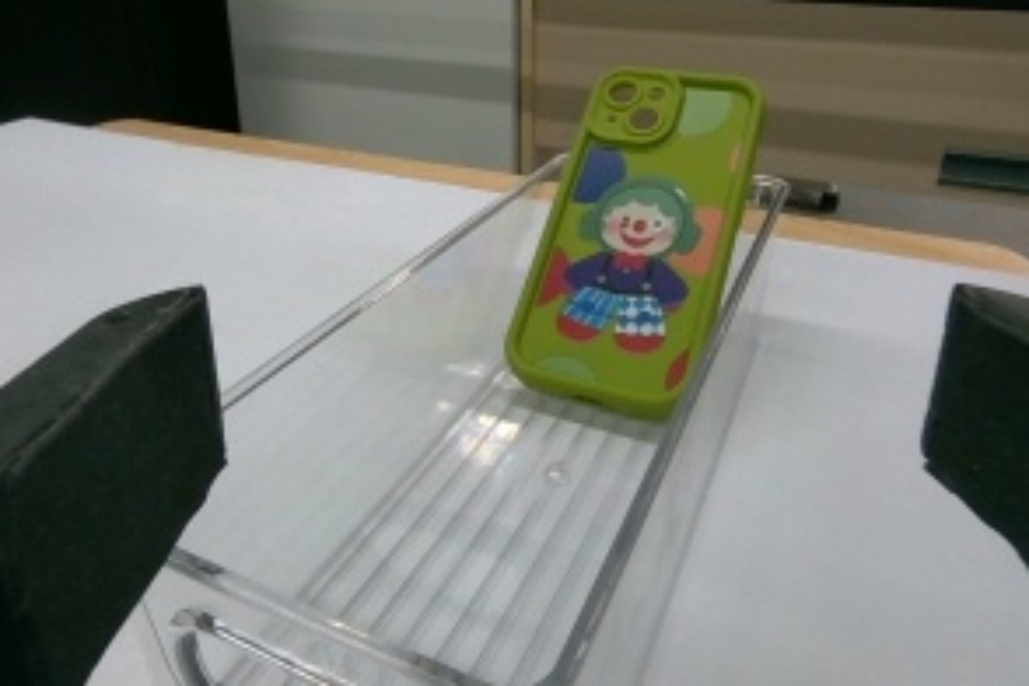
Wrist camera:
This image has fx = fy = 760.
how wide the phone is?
around 75 millimetres
